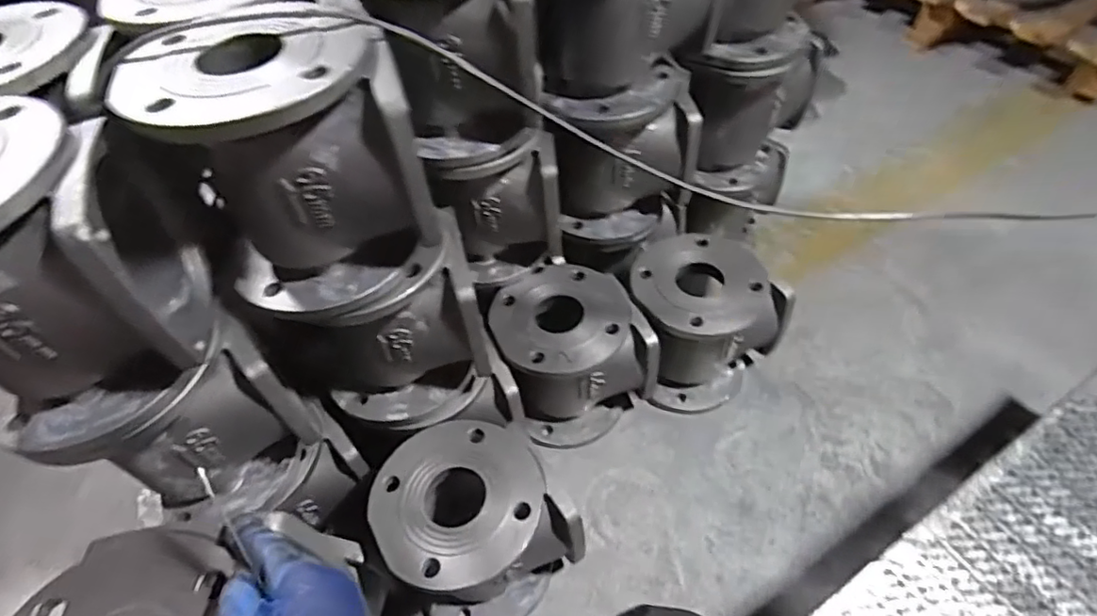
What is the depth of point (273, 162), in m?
0.429
